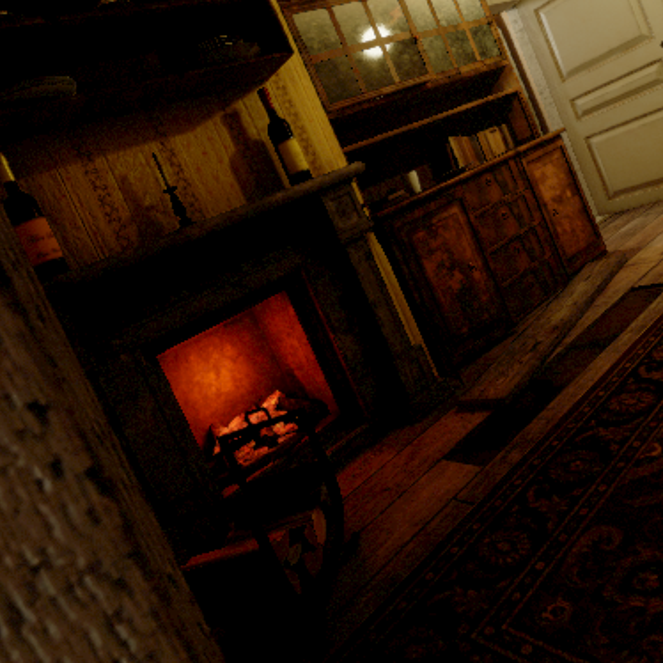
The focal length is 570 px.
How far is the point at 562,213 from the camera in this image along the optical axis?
12.3 feet

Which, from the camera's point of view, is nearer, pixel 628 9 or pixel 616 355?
pixel 616 355

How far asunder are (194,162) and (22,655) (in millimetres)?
2231

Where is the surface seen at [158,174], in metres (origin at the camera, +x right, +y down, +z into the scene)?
(-0.72, -0.67, 2.34)

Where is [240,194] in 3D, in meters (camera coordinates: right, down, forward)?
(-0.41, -0.63, 2.53)

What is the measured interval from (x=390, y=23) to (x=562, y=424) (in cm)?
246

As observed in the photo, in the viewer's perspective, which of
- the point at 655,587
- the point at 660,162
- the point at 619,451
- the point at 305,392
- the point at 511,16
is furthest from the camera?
the point at 511,16

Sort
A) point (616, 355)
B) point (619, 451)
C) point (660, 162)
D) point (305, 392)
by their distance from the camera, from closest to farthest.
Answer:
point (619, 451)
point (616, 355)
point (305, 392)
point (660, 162)

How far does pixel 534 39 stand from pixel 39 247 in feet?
15.2

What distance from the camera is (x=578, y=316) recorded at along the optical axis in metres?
3.02

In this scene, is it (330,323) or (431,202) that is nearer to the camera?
(330,323)

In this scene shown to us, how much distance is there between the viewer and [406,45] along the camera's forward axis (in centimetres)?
322

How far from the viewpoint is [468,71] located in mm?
3569

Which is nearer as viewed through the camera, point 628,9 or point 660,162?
point 628,9

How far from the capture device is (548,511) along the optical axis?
5.59 ft

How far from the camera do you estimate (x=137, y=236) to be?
228cm

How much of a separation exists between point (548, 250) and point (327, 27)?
6.47 feet

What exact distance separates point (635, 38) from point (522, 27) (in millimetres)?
1040

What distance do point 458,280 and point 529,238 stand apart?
79cm

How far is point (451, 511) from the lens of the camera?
194cm

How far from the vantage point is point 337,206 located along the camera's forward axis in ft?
8.53

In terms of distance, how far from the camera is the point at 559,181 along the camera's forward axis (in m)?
3.76

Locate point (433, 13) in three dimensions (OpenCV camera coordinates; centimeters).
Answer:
(67, -208, 343)
